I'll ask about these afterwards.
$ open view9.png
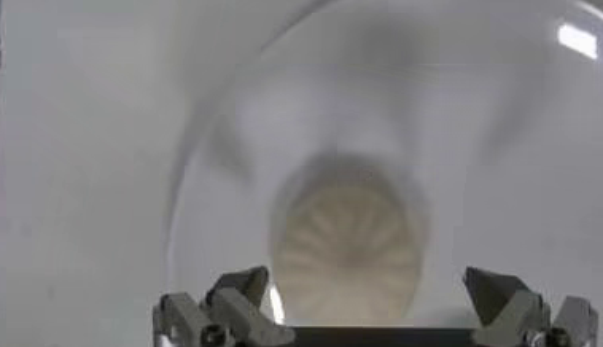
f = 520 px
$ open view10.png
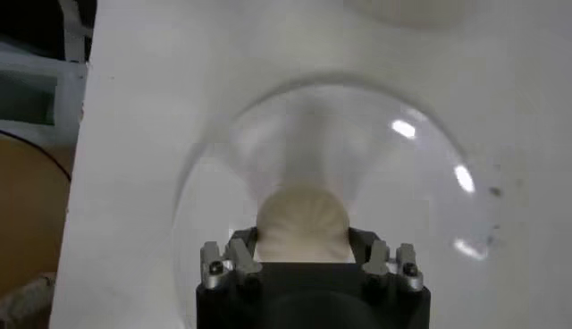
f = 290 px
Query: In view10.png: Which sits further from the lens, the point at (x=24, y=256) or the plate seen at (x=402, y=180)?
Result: the point at (x=24, y=256)
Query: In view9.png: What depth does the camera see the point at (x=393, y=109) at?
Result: approx. 28.6 centimetres
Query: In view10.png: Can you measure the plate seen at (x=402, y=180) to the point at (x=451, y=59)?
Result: approx. 14.7 centimetres
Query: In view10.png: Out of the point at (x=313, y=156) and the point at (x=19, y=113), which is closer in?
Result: the point at (x=313, y=156)
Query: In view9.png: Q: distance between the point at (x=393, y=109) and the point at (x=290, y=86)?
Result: approx. 5.9 centimetres
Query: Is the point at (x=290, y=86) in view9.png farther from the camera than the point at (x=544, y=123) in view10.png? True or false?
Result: false
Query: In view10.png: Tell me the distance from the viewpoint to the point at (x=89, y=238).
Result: approx. 27.5 centimetres
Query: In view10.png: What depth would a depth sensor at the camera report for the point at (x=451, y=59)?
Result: approx. 32.4 centimetres
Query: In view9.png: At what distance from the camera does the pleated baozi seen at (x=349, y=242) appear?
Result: approx. 29.3 centimetres
